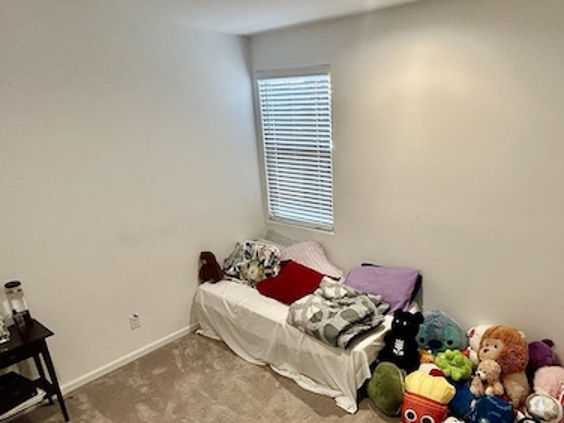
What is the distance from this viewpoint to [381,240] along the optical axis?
303 centimetres

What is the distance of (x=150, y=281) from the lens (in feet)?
10.6

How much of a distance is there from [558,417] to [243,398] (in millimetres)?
1859

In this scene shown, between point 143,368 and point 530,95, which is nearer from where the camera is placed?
point 530,95

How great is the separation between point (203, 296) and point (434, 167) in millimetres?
2094

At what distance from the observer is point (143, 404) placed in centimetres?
263

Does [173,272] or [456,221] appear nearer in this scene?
[456,221]

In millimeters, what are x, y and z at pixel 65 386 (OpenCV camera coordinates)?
(-1431, 1197, 2834)

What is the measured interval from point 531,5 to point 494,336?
184cm

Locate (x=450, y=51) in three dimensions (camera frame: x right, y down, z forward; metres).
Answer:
(1.04, -0.96, 2.40)

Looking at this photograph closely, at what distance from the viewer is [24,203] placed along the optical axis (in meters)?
2.61

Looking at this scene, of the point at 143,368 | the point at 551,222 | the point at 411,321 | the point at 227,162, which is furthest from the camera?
the point at 227,162

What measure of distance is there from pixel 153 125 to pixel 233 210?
0.97 meters

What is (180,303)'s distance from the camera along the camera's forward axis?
3.42 m

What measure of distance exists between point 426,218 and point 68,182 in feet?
7.69

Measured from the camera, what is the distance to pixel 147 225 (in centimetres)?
317

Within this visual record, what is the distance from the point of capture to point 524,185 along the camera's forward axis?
2.17m

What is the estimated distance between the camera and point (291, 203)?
3.74 meters

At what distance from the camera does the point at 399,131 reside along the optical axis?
108 inches

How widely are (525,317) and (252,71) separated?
2.93 meters

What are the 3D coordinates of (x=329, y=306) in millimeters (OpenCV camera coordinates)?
(332, 651, 2624)

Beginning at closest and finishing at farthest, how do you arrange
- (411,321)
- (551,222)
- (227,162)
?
(551,222) → (411,321) → (227,162)
